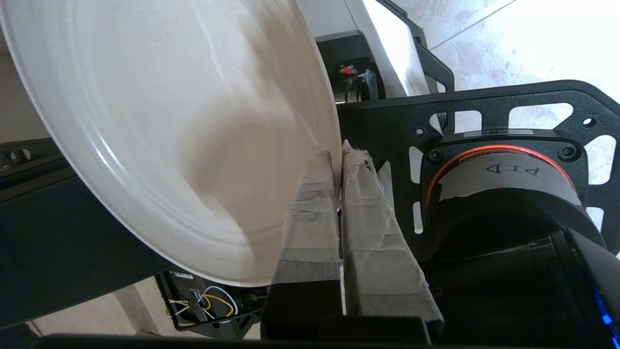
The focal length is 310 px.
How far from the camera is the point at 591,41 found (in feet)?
2.595

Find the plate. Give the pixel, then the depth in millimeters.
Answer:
[169, 131], 216 millimeters

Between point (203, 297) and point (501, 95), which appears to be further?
point (203, 297)

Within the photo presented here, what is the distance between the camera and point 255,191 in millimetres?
210

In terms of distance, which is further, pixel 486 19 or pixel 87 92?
pixel 486 19

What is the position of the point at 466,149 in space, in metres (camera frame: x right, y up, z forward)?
(0.107, 0.018, 0.215)

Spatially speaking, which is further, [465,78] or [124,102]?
[465,78]

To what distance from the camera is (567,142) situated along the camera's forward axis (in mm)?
197

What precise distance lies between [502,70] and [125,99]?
1003 millimetres

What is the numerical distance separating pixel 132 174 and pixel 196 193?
0.151 ft

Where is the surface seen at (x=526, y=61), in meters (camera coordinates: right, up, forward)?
(0.603, 0.318, 0.867)

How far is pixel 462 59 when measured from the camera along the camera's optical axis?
93.1cm

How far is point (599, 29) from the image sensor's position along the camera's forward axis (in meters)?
0.774

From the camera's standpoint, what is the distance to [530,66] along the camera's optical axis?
0.868m

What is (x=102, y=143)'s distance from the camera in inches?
8.26

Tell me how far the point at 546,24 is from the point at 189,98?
989mm

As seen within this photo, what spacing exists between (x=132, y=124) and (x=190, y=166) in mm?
47

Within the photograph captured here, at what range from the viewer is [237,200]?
8.51 inches
